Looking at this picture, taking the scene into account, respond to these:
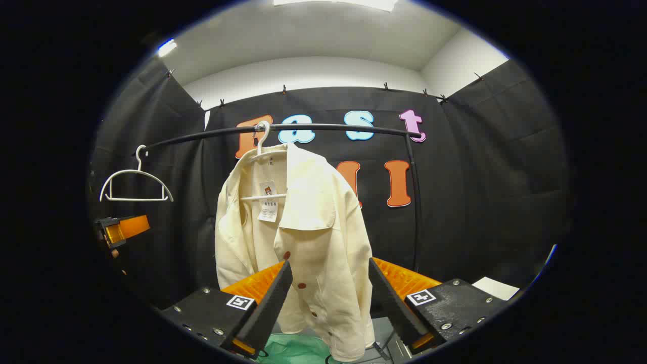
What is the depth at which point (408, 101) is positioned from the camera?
1.151 m

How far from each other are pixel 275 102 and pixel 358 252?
135.4 centimetres

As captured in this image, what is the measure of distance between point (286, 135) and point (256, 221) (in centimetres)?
85.4

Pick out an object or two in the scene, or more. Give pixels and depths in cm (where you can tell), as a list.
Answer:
- cream shirt [298,237]: 23.2 cm
- empty white hanger [135,184]
- black rail [313,127]: 40.0 cm
- white sheet [495,287]
- green laundry hamper [290,350]

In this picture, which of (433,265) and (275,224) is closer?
(275,224)

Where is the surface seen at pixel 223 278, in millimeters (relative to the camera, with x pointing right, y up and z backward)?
(-265, -273, -289)

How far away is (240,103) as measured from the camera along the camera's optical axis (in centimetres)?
109.1

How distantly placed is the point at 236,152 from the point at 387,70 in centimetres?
205.6

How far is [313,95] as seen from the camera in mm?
1155

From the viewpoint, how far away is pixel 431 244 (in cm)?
91.4

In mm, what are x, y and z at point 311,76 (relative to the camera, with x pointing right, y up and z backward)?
(-135, 1230, -1246)

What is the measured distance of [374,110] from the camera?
112.0 centimetres

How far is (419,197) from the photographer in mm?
419

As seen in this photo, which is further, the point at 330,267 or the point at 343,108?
the point at 343,108

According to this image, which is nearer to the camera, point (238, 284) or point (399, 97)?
point (238, 284)

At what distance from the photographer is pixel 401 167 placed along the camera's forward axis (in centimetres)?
99.6

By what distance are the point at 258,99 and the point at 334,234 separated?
4.653ft

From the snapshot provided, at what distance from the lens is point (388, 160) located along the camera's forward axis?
1010 mm
